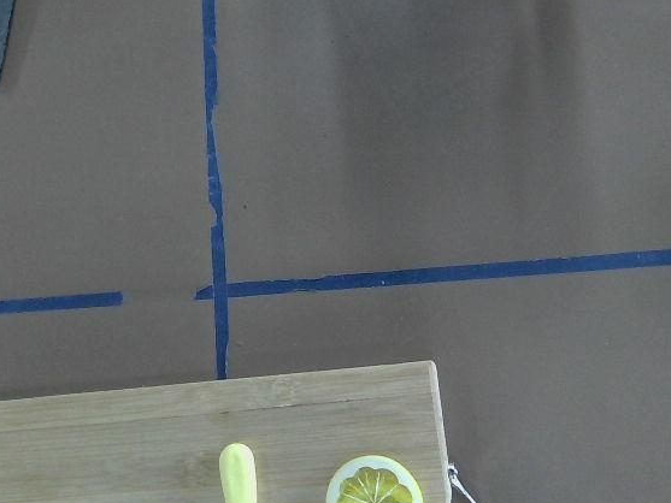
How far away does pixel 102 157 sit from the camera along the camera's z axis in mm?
413

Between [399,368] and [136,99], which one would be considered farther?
[136,99]

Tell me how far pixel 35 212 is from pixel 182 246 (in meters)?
0.12

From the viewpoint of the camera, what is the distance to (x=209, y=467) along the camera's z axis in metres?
0.37

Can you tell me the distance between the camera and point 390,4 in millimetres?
384

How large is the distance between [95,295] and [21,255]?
2.65 inches

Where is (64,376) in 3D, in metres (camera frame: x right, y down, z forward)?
(-0.194, 0.089, 0.406)

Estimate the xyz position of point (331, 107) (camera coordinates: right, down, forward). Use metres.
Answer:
(-0.002, -0.100, 0.386)

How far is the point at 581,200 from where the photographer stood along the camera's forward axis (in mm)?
354

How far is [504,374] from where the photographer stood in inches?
13.99

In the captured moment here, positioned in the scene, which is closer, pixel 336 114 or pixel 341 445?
pixel 341 445

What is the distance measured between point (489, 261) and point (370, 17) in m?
0.19

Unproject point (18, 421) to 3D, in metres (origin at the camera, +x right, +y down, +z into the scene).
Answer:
(-0.218, 0.117, 0.392)

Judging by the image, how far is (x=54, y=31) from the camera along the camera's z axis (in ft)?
1.40

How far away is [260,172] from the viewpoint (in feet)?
1.28

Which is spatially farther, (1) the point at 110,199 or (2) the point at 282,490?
(1) the point at 110,199

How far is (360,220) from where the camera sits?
378 millimetres

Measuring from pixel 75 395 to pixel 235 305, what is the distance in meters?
0.12

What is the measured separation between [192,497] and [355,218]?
21.2 cm

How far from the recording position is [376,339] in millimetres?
370

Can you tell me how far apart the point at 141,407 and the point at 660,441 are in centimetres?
33.3
